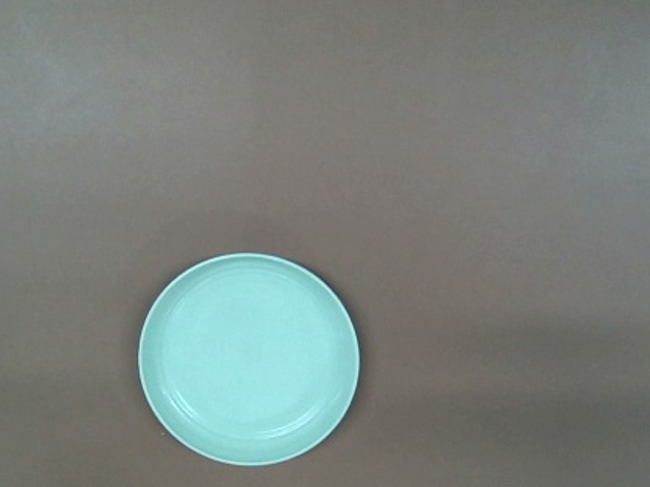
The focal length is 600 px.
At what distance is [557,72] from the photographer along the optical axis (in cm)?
53.3

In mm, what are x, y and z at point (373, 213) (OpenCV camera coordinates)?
(43, -26, 544)

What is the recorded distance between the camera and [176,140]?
0.54 metres

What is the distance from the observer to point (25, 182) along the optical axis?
53.7cm

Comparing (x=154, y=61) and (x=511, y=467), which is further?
(x=511, y=467)

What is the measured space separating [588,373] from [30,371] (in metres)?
0.53

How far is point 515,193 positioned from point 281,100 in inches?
8.76

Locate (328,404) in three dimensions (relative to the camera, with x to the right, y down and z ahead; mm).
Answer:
(3, 149, 546)

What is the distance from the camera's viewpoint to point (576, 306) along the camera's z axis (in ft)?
1.82

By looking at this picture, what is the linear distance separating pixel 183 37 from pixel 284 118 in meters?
0.11

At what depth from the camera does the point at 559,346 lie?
0.56m

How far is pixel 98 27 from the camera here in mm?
525

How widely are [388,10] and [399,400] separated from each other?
0.35 m

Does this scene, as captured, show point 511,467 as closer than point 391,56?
No

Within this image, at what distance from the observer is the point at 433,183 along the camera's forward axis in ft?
1.78

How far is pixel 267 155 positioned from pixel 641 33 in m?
0.34

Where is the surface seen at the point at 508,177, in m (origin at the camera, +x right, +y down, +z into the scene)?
(0.162, -0.057, 0.542)

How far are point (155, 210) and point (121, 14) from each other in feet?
0.55

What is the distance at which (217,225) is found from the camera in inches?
21.38

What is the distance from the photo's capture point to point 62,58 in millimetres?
527
